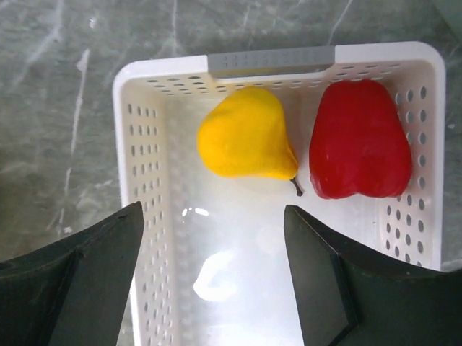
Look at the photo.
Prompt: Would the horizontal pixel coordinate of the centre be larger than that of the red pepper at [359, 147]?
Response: No.

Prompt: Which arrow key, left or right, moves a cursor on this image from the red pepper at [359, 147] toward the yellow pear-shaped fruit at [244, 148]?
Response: Left.

